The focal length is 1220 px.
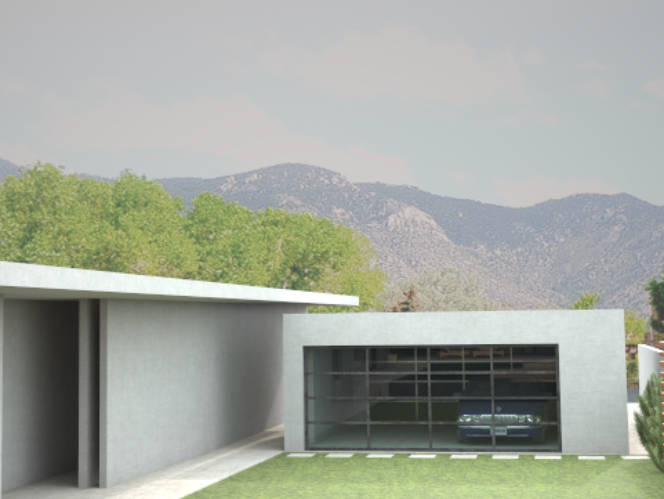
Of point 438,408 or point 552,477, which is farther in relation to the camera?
point 438,408

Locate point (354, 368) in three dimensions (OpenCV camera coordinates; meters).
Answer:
(0.45, 2.41, 24.93)

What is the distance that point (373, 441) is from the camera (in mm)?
24781

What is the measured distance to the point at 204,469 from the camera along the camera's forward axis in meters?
21.9

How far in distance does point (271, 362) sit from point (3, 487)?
12.0 meters

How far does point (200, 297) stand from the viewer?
20.4 metres

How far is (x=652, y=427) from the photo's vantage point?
20.8 metres

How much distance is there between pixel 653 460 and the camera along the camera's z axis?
68.4 ft

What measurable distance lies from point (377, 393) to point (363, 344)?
1017 millimetres

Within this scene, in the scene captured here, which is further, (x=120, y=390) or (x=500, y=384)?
(x=500, y=384)

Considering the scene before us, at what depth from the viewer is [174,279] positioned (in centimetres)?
1814

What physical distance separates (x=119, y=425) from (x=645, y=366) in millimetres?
18571

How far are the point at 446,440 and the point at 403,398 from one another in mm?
1171

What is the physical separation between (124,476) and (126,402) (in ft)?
3.89

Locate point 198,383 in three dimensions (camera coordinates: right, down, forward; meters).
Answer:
(-2.66, 2.66, 24.30)

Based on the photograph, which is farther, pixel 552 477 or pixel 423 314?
pixel 423 314

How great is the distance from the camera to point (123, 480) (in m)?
20.1

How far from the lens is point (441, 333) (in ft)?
80.3

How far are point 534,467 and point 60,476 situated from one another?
27.1ft

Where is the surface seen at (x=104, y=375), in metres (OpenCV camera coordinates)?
(-3.63, 2.00, 19.47)

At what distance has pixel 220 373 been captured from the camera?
84.9ft
